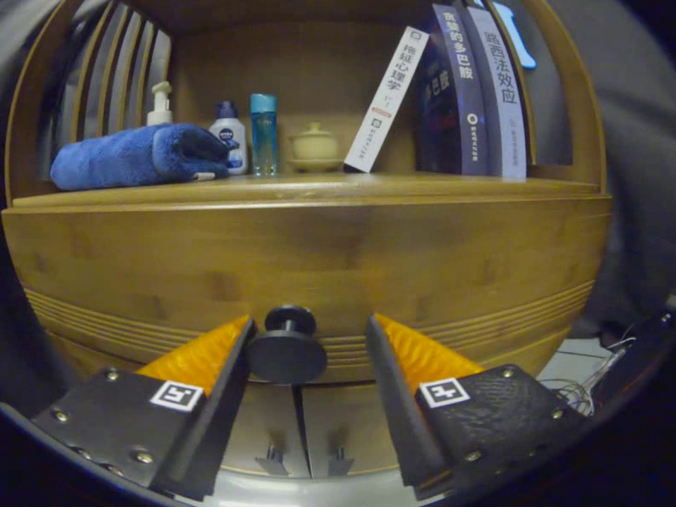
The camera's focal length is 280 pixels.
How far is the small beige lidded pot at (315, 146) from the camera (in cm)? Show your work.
Actual span: about 6.7 cm
Opposite edges: (292, 148), (339, 146)
Span in the image = sqrt((339 - 292)^2 + (148 - 146)^2) = 47 px
Depth = focal length * actual span / span in the image = 280 * 6.7 / 47 = 39.9 cm
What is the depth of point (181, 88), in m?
0.45
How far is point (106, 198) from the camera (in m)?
0.14
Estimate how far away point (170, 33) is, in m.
0.40
